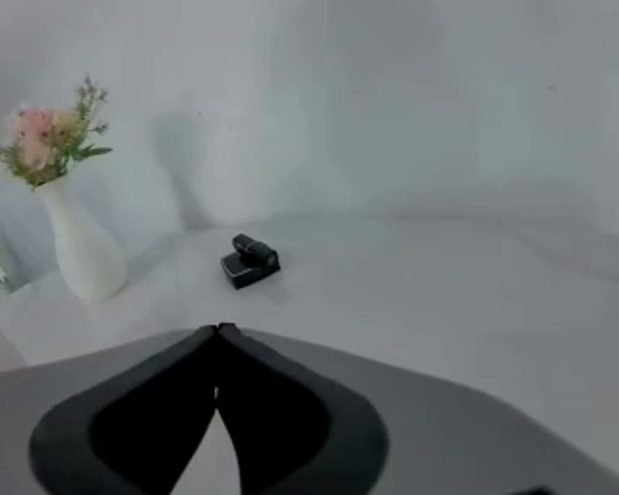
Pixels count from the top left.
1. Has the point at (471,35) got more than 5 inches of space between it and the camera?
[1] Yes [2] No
1
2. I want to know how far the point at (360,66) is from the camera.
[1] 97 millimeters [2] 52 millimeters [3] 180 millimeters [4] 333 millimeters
4
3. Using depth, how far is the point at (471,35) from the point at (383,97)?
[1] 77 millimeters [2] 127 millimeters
2
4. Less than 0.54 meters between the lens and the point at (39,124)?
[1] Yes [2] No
1
